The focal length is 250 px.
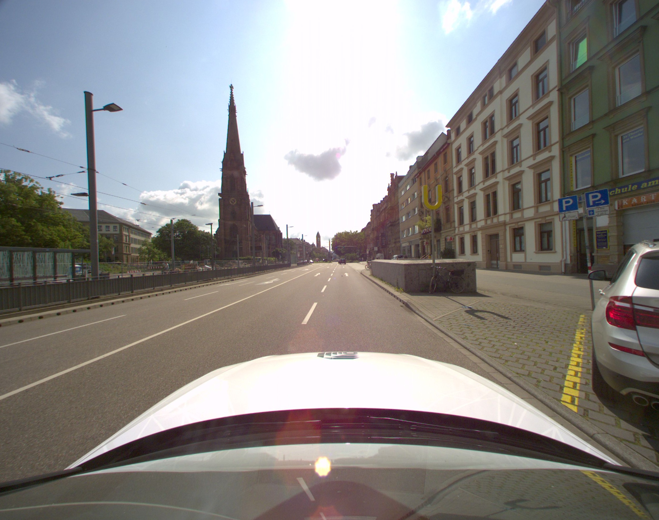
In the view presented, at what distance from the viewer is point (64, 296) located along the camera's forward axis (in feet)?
30.7

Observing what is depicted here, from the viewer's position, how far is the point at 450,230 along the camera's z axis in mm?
30523

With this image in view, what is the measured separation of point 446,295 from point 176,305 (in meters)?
10.3

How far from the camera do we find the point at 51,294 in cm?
899

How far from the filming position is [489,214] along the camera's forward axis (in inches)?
901

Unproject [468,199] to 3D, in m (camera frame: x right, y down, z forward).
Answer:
(14.37, -6.23, 26.33)

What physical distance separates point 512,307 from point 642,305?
597cm

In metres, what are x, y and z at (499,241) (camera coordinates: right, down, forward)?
(14.65, -1.46, 21.87)

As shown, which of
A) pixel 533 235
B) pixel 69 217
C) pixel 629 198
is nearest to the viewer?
pixel 629 198

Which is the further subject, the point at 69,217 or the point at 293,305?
the point at 69,217

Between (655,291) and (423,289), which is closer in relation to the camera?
(655,291)

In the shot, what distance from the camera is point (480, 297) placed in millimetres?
9027

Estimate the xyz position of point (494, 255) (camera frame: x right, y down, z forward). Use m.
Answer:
(14.71, -0.29, 22.58)

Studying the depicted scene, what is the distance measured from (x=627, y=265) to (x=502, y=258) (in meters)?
21.9

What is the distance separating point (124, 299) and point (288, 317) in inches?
383

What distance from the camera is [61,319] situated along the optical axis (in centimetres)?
792

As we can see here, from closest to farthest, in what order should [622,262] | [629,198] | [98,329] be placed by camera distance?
[622,262] → [98,329] → [629,198]

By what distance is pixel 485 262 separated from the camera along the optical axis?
23227 mm

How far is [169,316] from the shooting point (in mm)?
7278

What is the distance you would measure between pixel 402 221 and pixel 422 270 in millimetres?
46544

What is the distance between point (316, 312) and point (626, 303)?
6015 millimetres

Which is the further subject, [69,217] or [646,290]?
[69,217]

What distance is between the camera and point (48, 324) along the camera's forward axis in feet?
23.7
